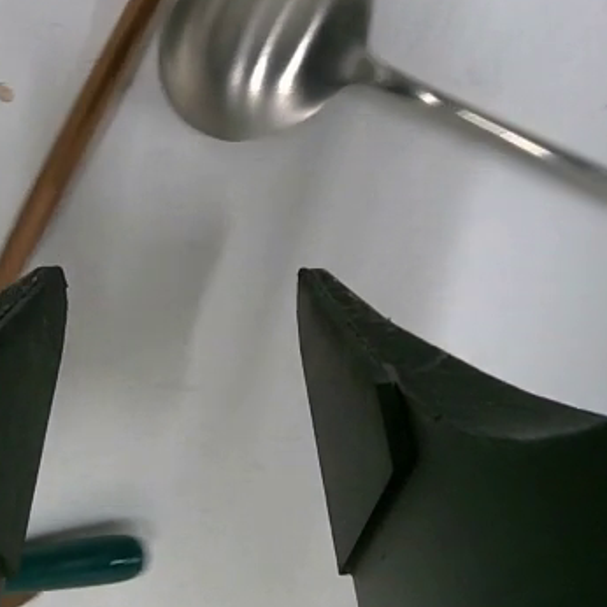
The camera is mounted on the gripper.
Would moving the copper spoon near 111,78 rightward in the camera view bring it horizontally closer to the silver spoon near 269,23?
yes
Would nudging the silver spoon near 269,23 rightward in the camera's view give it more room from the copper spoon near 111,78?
yes
